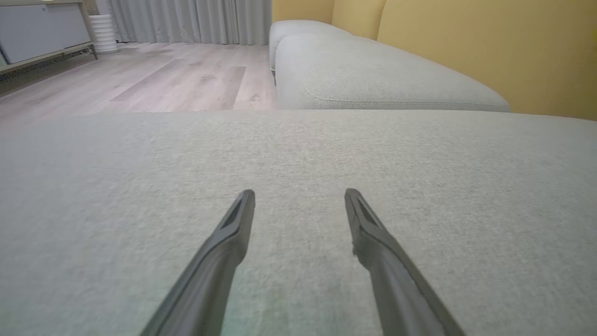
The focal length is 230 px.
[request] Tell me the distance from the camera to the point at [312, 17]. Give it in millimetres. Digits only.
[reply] 2270
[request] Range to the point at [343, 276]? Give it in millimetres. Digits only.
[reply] 118
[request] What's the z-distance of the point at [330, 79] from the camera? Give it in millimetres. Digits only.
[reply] 540
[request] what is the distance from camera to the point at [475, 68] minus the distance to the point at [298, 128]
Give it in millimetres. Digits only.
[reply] 456
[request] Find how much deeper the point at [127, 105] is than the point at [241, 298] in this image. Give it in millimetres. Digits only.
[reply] 1135
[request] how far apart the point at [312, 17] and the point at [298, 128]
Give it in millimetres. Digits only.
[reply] 2562
